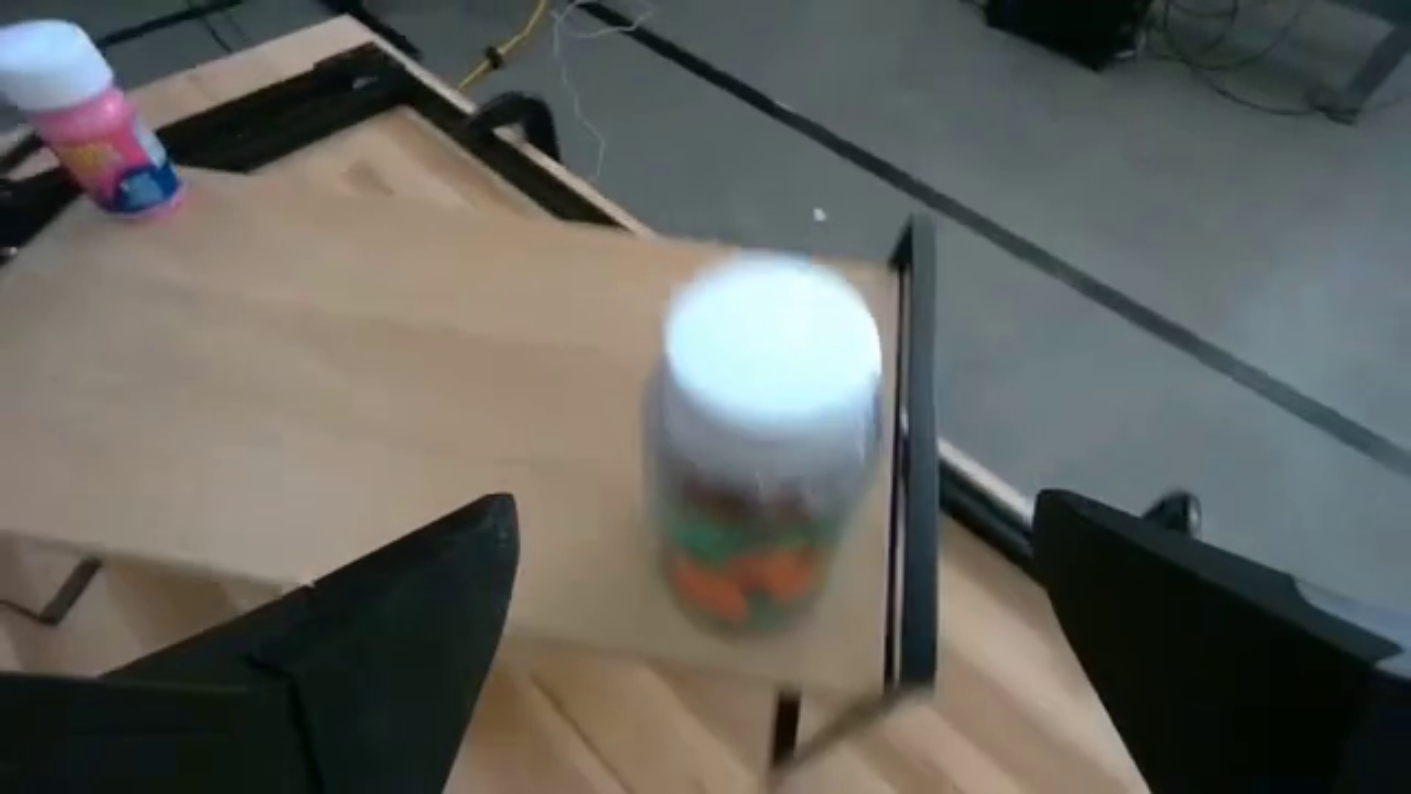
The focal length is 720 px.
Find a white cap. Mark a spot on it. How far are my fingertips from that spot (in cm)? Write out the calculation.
Where the fingertips would meet: pixel (790, 521), depth ~ 10.9 cm
White cap: pixel (772, 327), depth ~ 17.0 cm
Forward = object depth - fingertip depth = 17.0 - 10.9 = 6.1 cm
Right of the fingertips ~ 0.2 cm
Down from the fingertips ~ -3.5 cm
Distance = sqrt(forward**2 + right**2 + down**2) = sqrt(6.1**2 + 0.2**2 + (-3.5)**2) = 7.0 cm
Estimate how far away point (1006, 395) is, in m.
1.518
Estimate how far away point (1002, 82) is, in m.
2.210
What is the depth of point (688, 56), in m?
2.210
